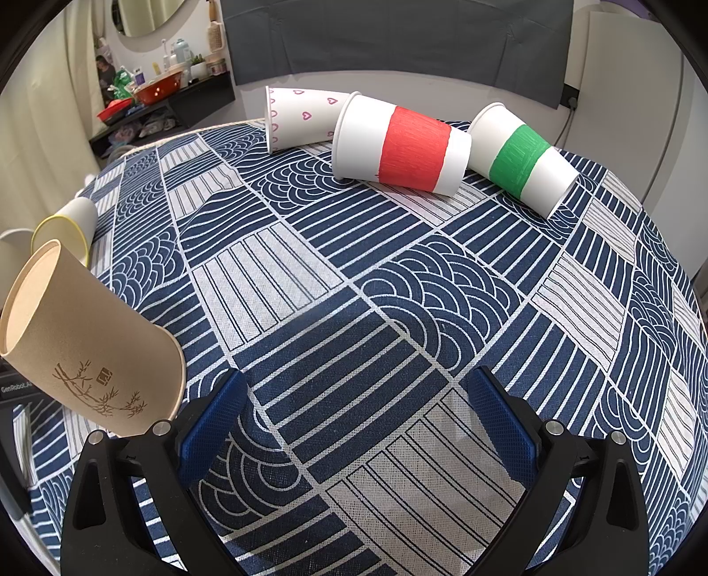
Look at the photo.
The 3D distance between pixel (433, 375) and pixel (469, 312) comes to 4 centimeters.
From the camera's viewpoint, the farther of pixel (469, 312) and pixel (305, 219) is pixel (305, 219).
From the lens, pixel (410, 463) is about 9 centimeters away.
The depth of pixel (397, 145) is 16 centimeters.
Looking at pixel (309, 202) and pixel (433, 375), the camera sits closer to pixel (433, 375).
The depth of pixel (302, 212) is 19 centimeters.
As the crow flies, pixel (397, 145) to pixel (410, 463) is 18 centimeters.
